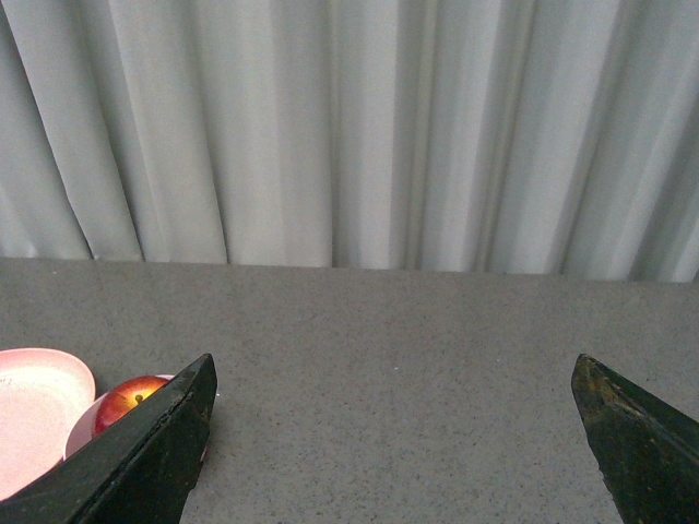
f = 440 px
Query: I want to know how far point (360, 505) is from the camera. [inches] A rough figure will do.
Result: 15 in
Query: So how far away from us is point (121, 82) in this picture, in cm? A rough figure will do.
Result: 58 cm
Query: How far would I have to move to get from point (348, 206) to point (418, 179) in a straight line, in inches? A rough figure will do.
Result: 5 in
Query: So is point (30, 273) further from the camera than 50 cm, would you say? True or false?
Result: true
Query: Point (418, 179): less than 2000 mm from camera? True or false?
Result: true
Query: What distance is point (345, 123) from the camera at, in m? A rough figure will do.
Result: 0.62 m
